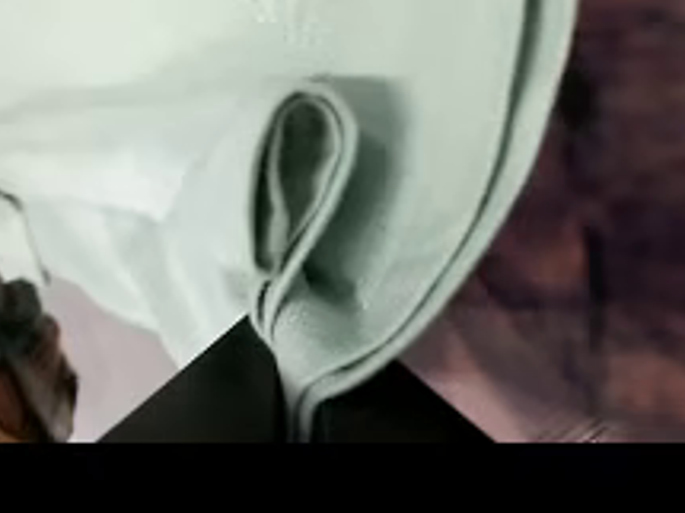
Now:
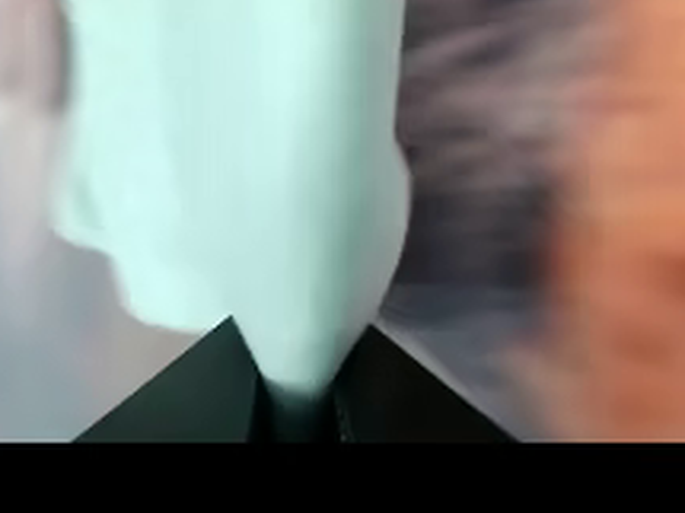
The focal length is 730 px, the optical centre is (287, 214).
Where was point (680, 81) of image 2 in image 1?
out of view
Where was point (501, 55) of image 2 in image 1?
out of view
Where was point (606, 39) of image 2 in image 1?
out of view
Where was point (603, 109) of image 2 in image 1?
out of view
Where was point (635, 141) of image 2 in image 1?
out of view
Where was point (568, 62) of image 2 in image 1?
out of view
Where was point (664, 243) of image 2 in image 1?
out of view
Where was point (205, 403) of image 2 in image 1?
on the gripper
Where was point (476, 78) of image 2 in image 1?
out of view
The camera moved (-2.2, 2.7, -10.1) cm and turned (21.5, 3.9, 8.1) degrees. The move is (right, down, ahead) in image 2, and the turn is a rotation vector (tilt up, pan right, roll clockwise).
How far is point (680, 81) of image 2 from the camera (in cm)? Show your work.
Same point in image 1: out of view, so can't triangulate
Depth by eye: about 23.2 cm
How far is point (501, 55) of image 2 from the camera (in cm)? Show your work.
Same point in image 1: out of view, so can't triangulate
Depth by eye: about 27.6 cm
